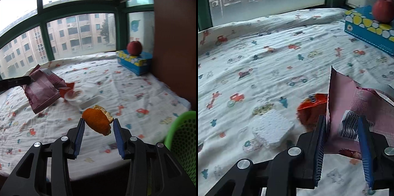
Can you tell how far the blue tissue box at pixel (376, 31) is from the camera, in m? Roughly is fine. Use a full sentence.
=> In this image, the depth of the blue tissue box at pixel (376, 31) is roughly 0.46 meters.
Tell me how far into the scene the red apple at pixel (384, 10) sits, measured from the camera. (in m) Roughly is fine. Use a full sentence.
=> The camera is separated from the red apple at pixel (384, 10) by 0.41 meters.
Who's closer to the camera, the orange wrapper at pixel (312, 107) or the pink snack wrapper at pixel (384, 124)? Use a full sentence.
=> Of the pink snack wrapper at pixel (384, 124) and the orange wrapper at pixel (312, 107), the one nearer the lens is the pink snack wrapper.
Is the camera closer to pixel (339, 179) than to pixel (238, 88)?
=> yes
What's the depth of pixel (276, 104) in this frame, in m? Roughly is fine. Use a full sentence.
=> Pixel (276, 104) sits 0.36 meters from the camera.
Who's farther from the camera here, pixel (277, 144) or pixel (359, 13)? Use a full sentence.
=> Seen from the camera, of pixel (277, 144) and pixel (359, 13) the further one is pixel (359, 13).
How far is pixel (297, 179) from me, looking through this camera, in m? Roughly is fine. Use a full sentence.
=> Pixel (297, 179) lies at roughly 0.07 meters from the camera.
